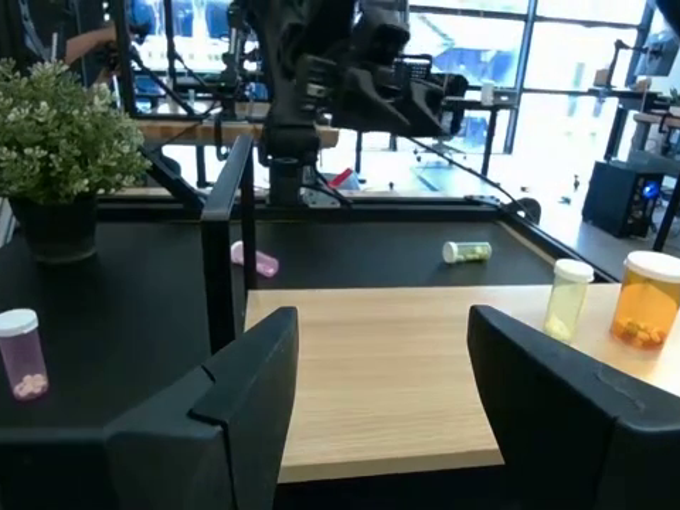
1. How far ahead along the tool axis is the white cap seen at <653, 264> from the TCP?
around 22.3 centimetres
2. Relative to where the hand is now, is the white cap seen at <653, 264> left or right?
right
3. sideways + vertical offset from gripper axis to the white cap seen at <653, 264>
right by 21.8 centimetres, down by 7.3 centimetres
